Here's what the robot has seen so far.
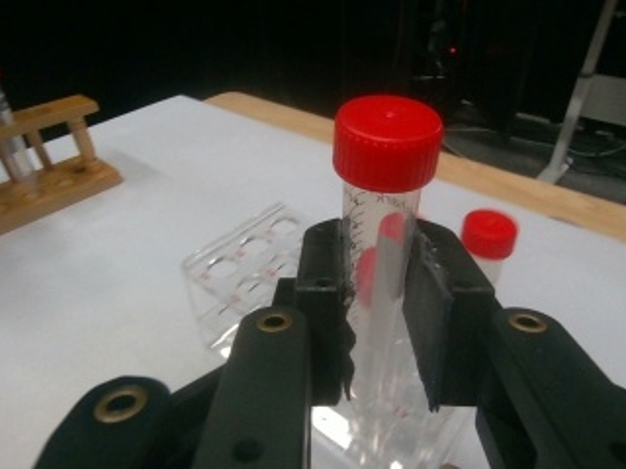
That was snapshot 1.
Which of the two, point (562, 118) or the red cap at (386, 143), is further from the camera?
point (562, 118)
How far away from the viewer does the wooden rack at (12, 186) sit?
42.3 cm
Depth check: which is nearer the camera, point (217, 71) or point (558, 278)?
point (558, 278)
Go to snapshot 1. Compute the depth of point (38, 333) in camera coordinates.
29.4 cm
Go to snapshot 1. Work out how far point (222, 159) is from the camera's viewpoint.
48.5 cm
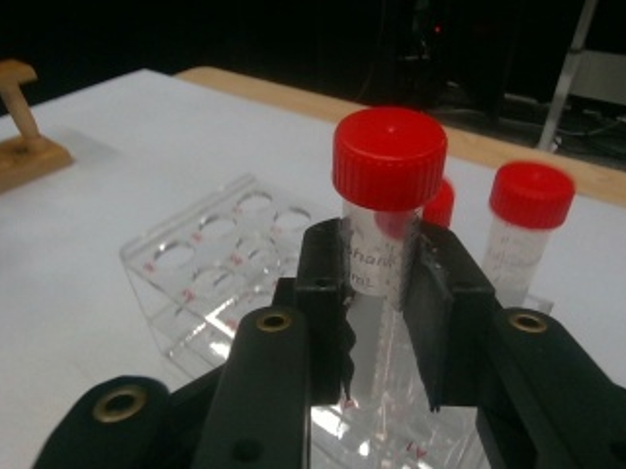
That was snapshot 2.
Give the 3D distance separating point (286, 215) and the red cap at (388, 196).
14.2 cm
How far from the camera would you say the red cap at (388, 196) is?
6.3 cm
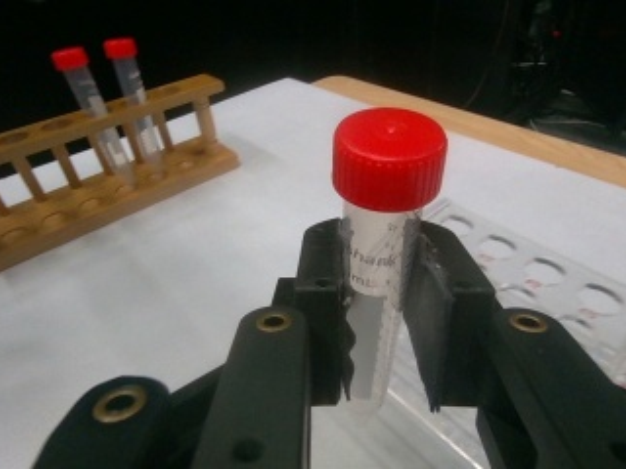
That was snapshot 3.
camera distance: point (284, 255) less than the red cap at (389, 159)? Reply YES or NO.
NO
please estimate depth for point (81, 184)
39.5 cm
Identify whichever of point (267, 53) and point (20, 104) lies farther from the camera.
point (267, 53)
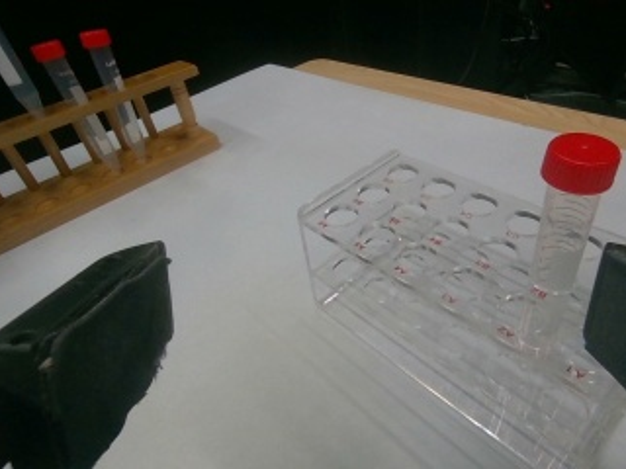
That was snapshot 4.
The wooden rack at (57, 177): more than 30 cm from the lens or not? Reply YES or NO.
YES
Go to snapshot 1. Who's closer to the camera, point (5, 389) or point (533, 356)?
point (533, 356)
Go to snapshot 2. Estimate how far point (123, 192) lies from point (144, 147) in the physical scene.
7.9 cm
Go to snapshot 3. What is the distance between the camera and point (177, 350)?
25.9 cm
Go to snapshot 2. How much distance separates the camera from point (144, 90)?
53.0 cm
